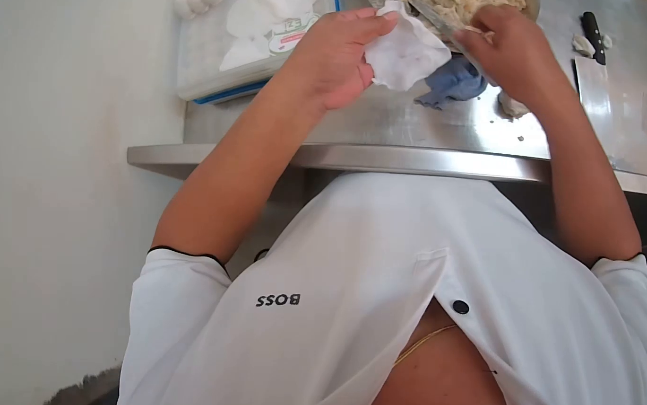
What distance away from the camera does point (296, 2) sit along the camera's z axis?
0.370m

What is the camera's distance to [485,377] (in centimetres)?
12.5

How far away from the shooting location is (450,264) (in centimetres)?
18.4

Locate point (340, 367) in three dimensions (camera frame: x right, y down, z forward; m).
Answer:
(0.008, 0.088, 0.137)

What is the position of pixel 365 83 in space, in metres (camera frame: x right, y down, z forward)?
(0.042, -0.121, 0.275)

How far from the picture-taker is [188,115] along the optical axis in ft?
1.815

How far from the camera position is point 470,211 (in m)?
0.237

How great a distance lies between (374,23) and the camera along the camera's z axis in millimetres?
218

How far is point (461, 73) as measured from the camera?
0.399m

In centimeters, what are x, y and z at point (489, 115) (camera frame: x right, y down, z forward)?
(27.3, -14.3, 40.8)

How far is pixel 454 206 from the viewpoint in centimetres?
24.2

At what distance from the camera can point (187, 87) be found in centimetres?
44.0

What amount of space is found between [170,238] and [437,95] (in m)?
0.426
